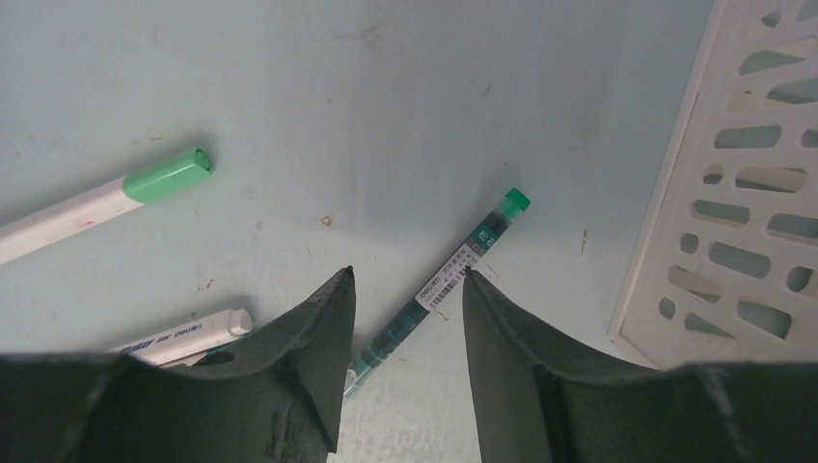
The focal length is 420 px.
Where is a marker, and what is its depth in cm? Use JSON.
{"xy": [157, 180], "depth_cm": 15.6}
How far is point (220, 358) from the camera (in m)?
0.074
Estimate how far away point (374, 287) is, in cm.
17.3
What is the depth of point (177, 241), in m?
0.169
